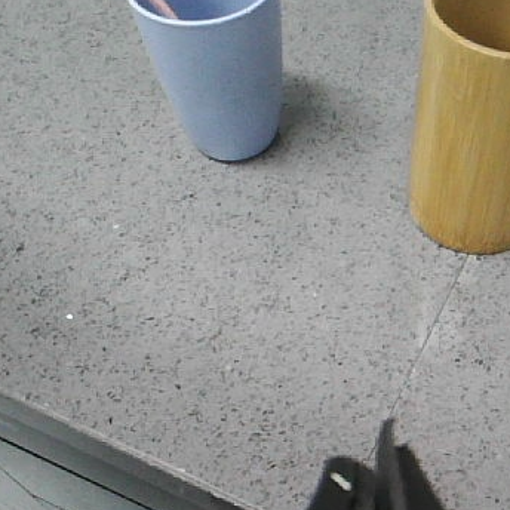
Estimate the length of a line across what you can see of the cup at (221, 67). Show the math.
True span: about 6.9 cm
Opposite edges: (154, 67), (282, 67)
Span in pixels = 282 - 154 = 128 px
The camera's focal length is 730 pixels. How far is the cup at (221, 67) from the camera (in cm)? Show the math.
Distance = focal length * true span / span in pixels = 730 * 6.9 / 128 = 39.4 cm
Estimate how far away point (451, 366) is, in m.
0.37
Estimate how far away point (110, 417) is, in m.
0.36
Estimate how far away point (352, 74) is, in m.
0.50
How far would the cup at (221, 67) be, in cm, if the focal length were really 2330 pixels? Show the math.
Distance = focal length * true span / span in pixels = 2330 * 6.9 / 128 = 125.6 cm
